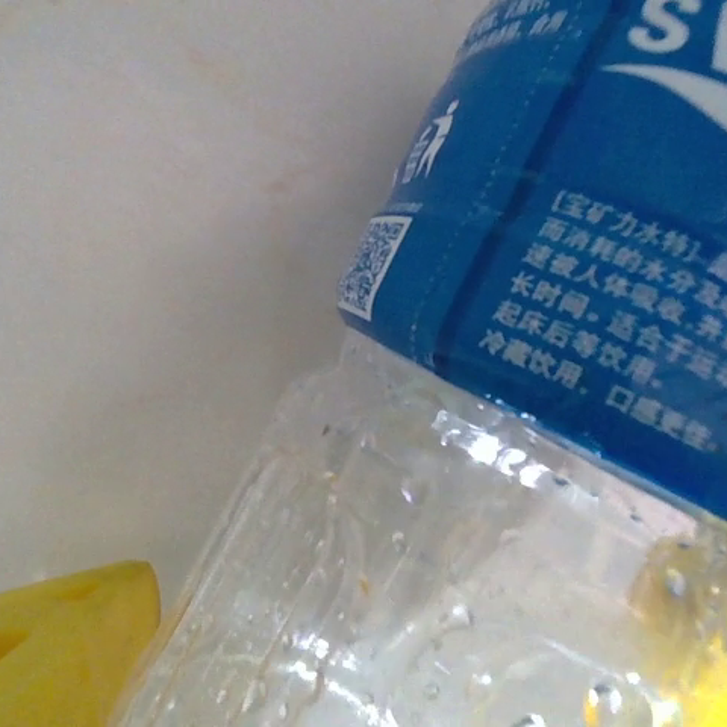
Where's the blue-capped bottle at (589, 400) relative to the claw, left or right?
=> Right.
